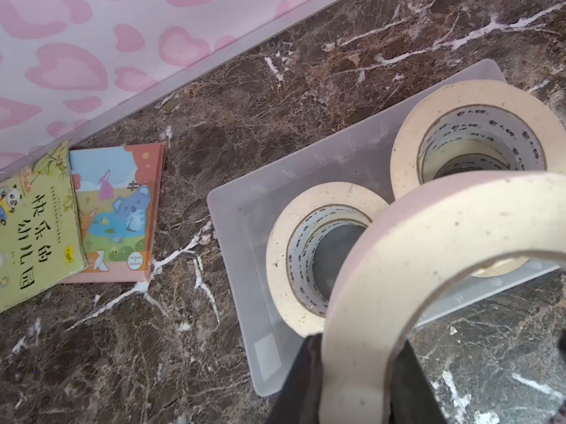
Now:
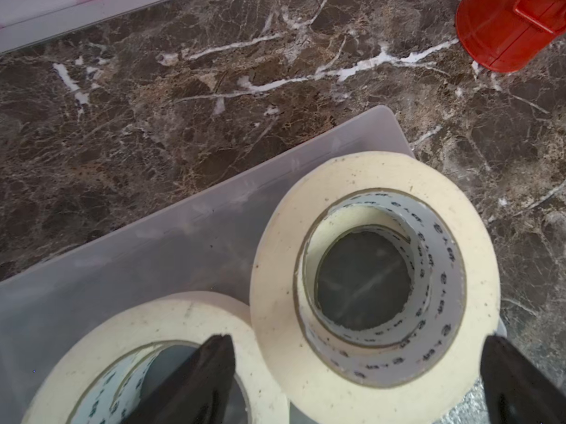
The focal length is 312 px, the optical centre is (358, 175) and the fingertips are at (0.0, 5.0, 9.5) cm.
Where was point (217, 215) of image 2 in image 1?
[360, 151]
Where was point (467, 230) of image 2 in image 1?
[550, 134]
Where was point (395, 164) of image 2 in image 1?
[492, 87]
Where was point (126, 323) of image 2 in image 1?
[317, 192]
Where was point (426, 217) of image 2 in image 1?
[516, 128]
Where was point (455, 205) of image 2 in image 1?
[540, 117]
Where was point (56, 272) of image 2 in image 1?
[269, 179]
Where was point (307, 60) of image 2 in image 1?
[426, 36]
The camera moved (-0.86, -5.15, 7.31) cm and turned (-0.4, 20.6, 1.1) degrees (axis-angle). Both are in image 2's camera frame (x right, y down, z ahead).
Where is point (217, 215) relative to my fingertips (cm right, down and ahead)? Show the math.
Same point in image 1: (360, 151)
Lens distortion: small, but non-square pixels can throw off triangulation
Depth by eye ~ 23.0 cm
Right of the camera = (x - centre x) * depth / focal length = (217 - 358) * 23.0 / 312 = -10.4 cm
Down from the camera = (y - centre y) * depth / focal length = (215 - 175) * 23.0 / 312 = 2.9 cm
Offset = (right, down, depth) - fingertips = (-10.4, 2.9, 23.0) - (0.0, 5.0, 9.5) = (-10.4, -2.1, 13.5) cm
Would the fingertips close on that exact spot? no
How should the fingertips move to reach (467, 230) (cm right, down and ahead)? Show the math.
Same point in image 1: (550, 134)
Lens distortion: small
Corrected for the turn = (550, 134) rotated by (0.4, -20.6, -1.1) degrees = (418, 135)
Parallax in y = 135 - 230 = -95 px
Pixels from centre = 135 - 175 = -40 px
Depth = (focal length * move down - pixels from centre * move ahead) / parallax = (312 * (-5.15) - (-40) * 7.31) / (-95) = (-1606.8 - (-292.4)) / (-95) = -1314.4 / (-95) = 13.8 cm
Right of the camera ~ 4.9 cm
Down from the camera ~ 2.3 cm
Offset = (right, down, depth) - fingertips = (4.9, 2.3, 13.8) - (0.0, 5.0, 9.5) = (4.9, -2.7, 4.3) cm
Would the fingertips close on that exact spot? no
